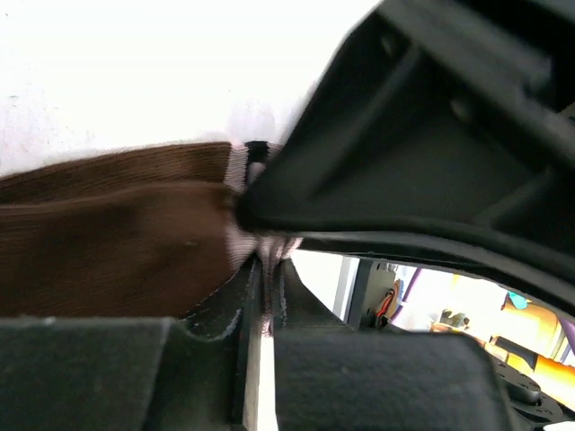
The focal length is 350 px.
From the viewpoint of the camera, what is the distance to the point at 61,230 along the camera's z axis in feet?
0.28

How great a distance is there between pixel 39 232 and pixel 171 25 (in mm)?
64

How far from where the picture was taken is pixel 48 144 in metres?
0.08

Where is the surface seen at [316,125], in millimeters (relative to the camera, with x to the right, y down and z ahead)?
(9, -28, 108)

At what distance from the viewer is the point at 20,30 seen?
2.78 inches

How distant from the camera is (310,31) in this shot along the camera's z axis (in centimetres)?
14.6

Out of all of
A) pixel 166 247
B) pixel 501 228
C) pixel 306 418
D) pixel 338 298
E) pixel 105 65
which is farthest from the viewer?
pixel 338 298

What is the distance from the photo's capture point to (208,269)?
0.12m

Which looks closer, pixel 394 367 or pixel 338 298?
pixel 394 367

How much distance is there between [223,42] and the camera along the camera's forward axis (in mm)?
112

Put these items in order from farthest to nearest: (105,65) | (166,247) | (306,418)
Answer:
(166,247)
(105,65)
(306,418)

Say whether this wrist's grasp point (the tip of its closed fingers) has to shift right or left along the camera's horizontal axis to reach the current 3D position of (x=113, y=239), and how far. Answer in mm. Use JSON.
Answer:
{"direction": "left", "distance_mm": 41}

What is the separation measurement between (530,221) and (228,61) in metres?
0.10

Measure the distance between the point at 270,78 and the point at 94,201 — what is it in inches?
3.14

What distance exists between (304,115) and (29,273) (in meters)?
0.08

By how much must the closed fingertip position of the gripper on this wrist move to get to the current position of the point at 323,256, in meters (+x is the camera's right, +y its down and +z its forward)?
(0.029, 0.006, 0.067)

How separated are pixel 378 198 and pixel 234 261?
0.202 ft

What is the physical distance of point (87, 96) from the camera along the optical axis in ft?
0.28

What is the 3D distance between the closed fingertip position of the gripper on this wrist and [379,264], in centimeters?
15.4

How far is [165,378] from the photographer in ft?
0.11

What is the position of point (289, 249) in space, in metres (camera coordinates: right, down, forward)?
(0.001, 0.012, 0.133)

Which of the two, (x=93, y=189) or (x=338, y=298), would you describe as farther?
(x=338, y=298)

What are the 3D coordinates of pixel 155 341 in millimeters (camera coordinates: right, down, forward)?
(-12, 12, 33)

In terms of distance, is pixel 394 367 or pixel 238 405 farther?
pixel 238 405

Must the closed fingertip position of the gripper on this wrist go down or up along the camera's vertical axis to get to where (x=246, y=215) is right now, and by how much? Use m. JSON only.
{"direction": "up", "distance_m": 0.019}

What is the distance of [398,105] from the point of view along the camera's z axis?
0.09m

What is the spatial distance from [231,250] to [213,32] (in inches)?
2.81
